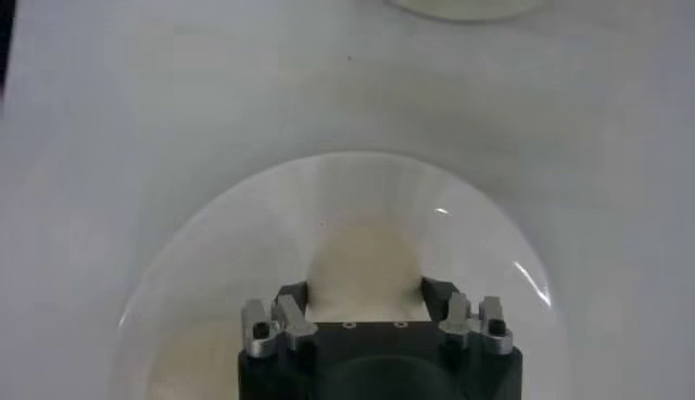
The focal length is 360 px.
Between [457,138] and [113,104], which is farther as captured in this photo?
[457,138]

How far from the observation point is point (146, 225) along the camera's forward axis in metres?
0.240

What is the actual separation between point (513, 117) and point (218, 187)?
233 millimetres

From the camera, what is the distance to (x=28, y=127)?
23.0 centimetres

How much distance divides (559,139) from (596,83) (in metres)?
0.062

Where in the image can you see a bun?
(366,266)

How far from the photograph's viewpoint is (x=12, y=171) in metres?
0.228

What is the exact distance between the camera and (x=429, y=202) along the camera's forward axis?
257 millimetres

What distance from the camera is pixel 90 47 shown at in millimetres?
237

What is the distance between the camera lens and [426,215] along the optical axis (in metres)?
0.258

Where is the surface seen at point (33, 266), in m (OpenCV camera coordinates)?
(-0.204, 0.040, 0.229)

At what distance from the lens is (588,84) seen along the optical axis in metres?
0.303

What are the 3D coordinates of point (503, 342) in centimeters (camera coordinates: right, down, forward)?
(6.3, 5.7, 14.8)

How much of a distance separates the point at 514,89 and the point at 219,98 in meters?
0.228

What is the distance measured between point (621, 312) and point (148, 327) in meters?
0.367

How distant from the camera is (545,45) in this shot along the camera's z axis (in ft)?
0.973

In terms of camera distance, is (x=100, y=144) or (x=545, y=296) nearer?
(x=100, y=144)
